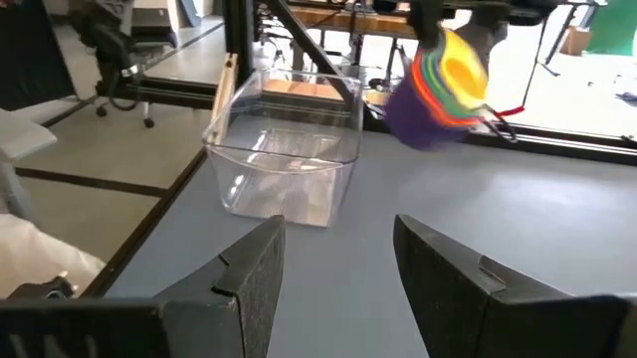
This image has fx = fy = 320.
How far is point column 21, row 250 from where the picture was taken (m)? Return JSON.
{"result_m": 0.568}
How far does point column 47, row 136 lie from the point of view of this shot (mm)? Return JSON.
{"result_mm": 669}
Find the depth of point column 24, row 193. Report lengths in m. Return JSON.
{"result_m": 0.752}
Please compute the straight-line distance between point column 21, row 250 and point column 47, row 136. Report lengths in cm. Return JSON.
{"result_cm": 24.0}
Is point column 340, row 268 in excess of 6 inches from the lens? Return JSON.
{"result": true}
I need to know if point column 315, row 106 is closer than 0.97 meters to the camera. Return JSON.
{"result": true}
